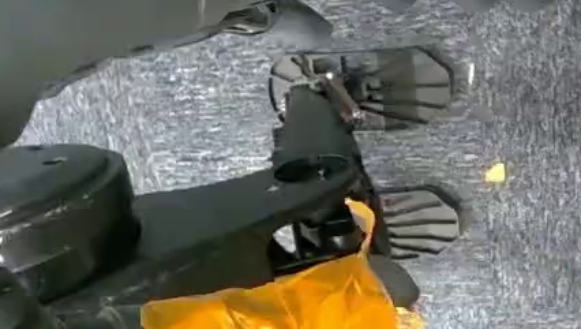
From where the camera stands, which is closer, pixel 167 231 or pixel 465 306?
pixel 167 231

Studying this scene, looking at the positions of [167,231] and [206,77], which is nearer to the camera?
[167,231]

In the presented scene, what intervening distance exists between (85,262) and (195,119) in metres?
0.613

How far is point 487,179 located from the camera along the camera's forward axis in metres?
0.717

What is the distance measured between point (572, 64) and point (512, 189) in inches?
6.82

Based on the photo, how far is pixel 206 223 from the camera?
0.313m

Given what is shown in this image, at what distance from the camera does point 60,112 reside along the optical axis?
96.4 cm

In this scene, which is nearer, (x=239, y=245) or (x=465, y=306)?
(x=239, y=245)

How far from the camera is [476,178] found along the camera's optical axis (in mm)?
722

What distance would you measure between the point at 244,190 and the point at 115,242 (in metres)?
0.085

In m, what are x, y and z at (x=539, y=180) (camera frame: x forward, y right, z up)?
(0.690, 0.311, -0.021)

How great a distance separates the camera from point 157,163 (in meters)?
0.927

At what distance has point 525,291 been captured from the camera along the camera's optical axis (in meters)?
0.752

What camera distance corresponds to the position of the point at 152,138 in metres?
0.916

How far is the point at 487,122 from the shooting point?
2.266 feet

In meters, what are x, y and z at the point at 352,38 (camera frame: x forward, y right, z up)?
(0.721, 0.078, 0.155)

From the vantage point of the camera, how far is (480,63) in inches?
26.31

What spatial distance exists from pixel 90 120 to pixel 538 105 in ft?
2.145

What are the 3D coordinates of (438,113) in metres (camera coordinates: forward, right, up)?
(0.707, 0.184, 0.063)

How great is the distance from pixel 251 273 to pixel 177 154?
2.036 feet

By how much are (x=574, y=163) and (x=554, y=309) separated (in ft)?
0.711
